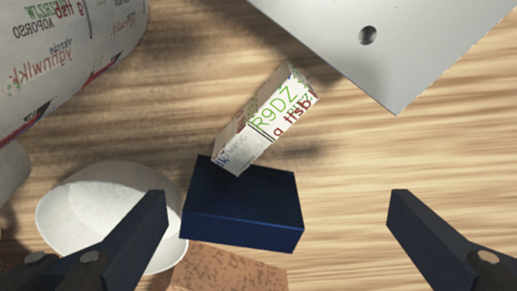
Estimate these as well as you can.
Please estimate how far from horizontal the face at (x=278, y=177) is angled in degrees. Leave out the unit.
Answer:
90
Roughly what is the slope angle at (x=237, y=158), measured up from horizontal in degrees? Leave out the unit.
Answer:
0
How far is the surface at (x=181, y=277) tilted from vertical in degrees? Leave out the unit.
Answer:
0
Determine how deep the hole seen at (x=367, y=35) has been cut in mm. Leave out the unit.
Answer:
8
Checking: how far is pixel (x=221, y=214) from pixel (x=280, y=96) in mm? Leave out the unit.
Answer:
74
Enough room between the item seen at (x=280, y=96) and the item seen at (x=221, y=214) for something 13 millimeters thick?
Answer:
No
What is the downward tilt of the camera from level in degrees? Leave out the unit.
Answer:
56
